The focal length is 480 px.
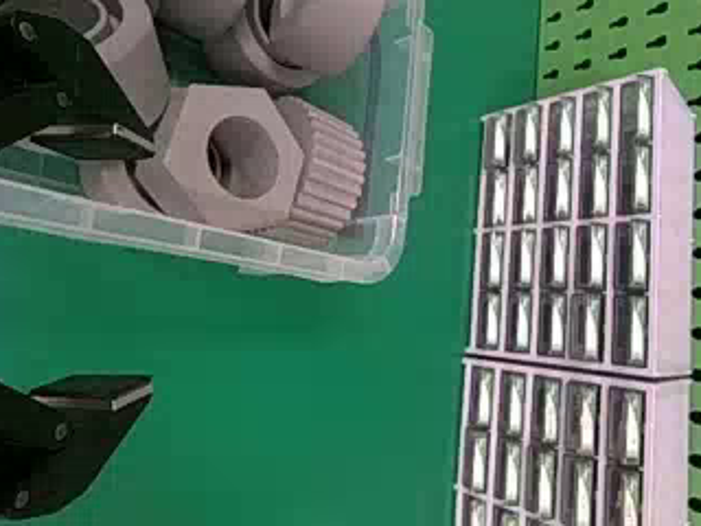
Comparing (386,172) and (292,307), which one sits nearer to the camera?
(386,172)

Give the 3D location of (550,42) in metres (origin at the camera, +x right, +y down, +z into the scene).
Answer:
(0.328, -0.360, 0.767)

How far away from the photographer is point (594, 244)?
520mm

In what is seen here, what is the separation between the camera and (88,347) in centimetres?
32.6

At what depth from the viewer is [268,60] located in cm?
35.9

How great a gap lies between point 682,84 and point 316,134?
0.571m

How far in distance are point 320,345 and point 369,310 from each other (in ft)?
0.241

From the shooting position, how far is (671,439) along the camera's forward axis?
498 millimetres

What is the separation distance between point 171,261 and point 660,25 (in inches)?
28.19

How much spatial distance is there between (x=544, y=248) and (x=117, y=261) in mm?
461

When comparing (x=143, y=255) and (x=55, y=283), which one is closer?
(x=55, y=283)

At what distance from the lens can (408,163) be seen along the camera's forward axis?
34.4 cm

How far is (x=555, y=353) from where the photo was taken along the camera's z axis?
537 mm

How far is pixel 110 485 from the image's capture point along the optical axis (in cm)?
33.2

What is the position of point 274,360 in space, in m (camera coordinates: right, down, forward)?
(-0.068, 0.088, 0.428)

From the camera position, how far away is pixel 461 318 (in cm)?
62.0

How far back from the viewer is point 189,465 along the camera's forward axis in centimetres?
37.0

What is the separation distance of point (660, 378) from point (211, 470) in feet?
1.491

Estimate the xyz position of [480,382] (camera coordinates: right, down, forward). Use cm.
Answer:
(16.5, 15.2, 59.6)

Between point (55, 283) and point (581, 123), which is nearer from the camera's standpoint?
point (55, 283)

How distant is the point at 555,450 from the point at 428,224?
0.961 feet

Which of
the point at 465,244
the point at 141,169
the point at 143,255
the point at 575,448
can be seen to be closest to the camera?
the point at 141,169

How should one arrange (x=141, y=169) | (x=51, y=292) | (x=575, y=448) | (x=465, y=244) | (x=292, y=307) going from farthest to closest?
(x=465, y=244)
(x=575, y=448)
(x=292, y=307)
(x=51, y=292)
(x=141, y=169)
